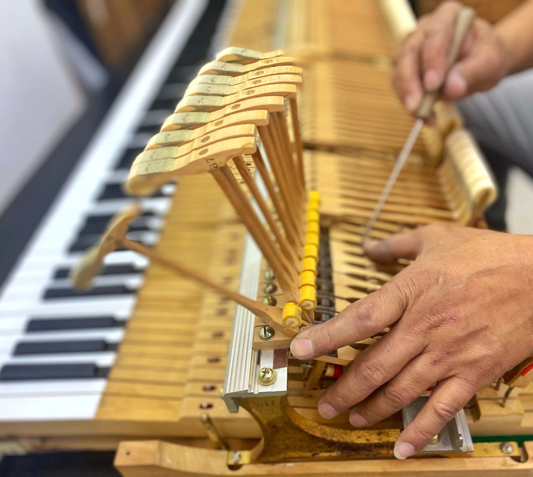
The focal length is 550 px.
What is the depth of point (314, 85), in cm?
61.7
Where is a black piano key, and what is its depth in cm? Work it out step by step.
Position in the image: (63, 347)
Endpoints: (15, 349), (117, 345)
Span in pixels = sqrt((117 - 15)^2 + (349 - 345)^2) = 102 px
Actual span: about 9.0 cm
Distance from the camera = focal length * actual span / span in pixels = 550 * 9.0 / 102 = 48.5 cm
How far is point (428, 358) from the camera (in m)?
0.311
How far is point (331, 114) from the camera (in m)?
0.572
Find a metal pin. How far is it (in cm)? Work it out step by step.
Position in the image: (212, 432)
Endpoints: (202, 414), (224, 450)
Span in pixels = sqrt((224 - 202)^2 + (450 - 414)^2) = 42 px
Actual span: about 3.0 cm
Distance from the camera = focal length * actual span / span in pixels = 550 * 3.0 / 42 = 39.3 cm
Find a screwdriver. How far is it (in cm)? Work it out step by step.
Position in the image: (422, 113)
Endpoints: (362, 243), (470, 8)
Span in pixels = sqrt((470 - 362)^2 + (243 - 8)^2) = 259 px
Actual span: about 22.0 cm
Distance from the camera = focal length * actual span / span in pixels = 550 * 22.0 / 259 = 46.7 cm
